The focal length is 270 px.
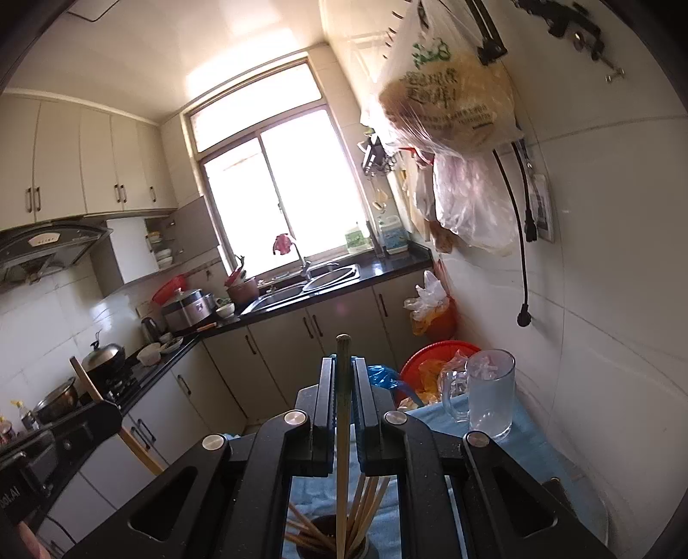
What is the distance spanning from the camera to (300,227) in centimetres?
191.2

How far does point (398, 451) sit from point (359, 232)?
72.76 inches

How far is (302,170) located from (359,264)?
0.834 metres

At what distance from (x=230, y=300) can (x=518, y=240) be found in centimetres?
183.7

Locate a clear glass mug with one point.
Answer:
[488, 394]

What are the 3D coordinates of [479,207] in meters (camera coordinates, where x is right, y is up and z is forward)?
(0.299, 0.191, 0.481)

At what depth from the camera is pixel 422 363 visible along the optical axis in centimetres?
87.0

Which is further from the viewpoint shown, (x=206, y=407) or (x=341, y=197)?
(x=341, y=197)

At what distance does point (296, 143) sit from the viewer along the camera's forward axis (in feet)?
5.694

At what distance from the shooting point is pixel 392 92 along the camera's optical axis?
1.045 feet

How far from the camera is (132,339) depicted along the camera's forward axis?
1.411m

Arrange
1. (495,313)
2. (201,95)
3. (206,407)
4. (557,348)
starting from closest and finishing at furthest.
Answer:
(557,348)
(495,313)
(206,407)
(201,95)

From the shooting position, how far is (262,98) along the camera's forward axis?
1633 mm

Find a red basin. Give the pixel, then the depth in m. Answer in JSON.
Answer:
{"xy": [434, 353], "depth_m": 0.865}

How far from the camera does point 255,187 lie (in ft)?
6.057

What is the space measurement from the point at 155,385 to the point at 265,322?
707mm

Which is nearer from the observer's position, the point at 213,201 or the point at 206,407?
the point at 206,407

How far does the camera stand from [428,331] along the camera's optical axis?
3.738 feet

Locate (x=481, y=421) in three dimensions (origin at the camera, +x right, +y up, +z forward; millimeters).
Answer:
(234, -203, 354)
